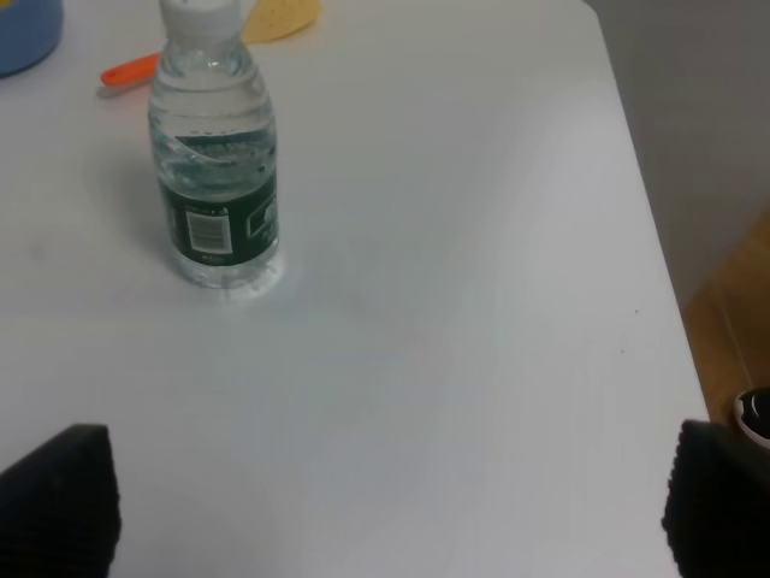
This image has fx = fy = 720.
**What's the straight-line gap from fingertip to the bottle? Give it in inches.**
around 10.1 inches

